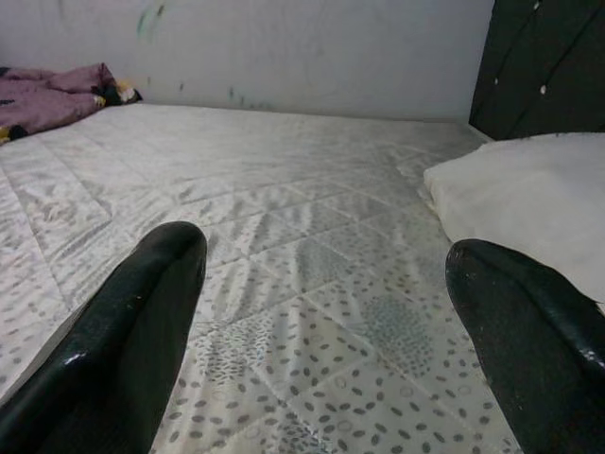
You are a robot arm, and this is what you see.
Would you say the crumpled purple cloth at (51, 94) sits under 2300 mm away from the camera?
Yes.
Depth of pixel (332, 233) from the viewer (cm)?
Approximately 53.4 cm.
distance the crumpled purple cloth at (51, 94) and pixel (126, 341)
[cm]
Close to 142.2 cm.
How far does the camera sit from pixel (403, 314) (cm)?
Roughly 38.3 cm.
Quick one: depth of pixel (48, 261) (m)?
About 0.433 m.
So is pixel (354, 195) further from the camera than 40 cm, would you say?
Yes.
